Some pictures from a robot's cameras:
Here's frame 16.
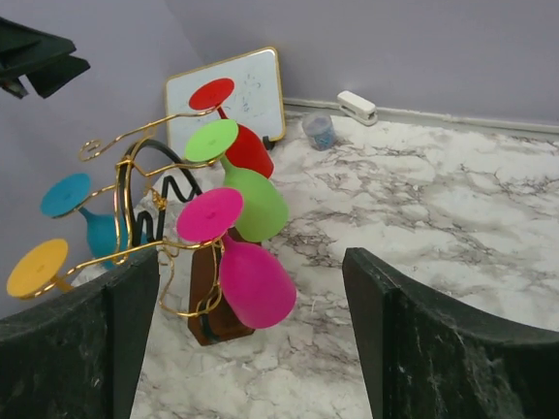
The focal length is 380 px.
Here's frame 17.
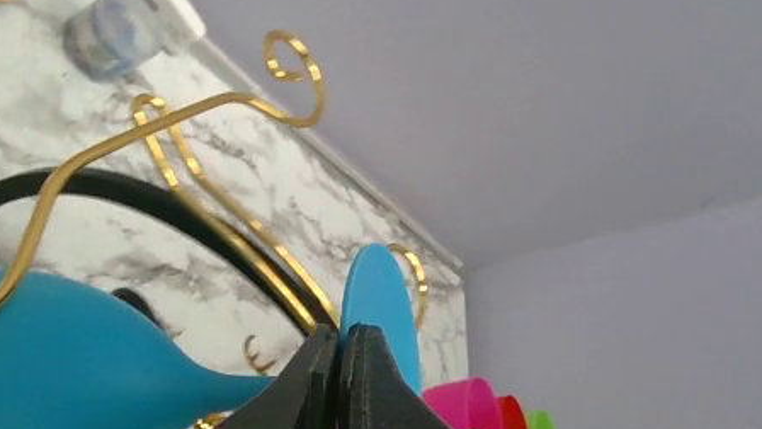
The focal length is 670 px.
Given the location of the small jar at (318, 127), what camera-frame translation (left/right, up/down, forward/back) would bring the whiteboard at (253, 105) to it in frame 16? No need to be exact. right by 132mm, down by 68mm, back by 89mm
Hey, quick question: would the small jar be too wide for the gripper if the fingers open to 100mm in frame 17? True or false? false
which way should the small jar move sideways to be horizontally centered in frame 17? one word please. right
